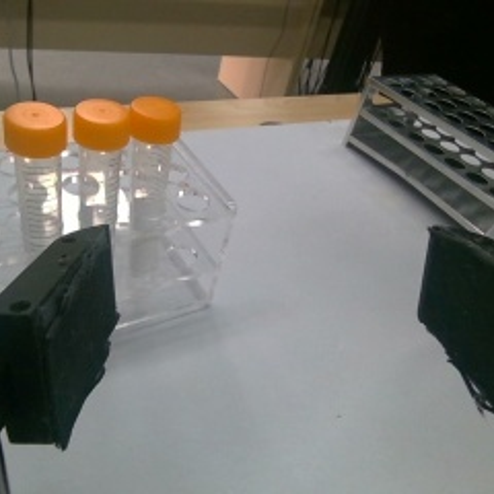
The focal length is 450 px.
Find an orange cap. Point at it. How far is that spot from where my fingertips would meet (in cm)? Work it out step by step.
Where the fingertips would meet: pixel (261, 255), depth: about 11.2 cm
Orange cap: pixel (36, 124), depth: about 15.0 cm
Forward = object depth - fingertip depth = 15.0 - 11.2 = 3.8 cm
Right of the fingertips: about -7.2 cm
Down from the fingertips: about -4.3 cm
Total distance = sqrt(forward^2 + right^2 + down^2) = sqrt(3.8^2 + (-7.2)^2 + (-4.3)^2) = 9.2 cm
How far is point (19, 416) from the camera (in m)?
0.070
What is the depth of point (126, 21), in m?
1.408
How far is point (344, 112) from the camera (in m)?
0.585
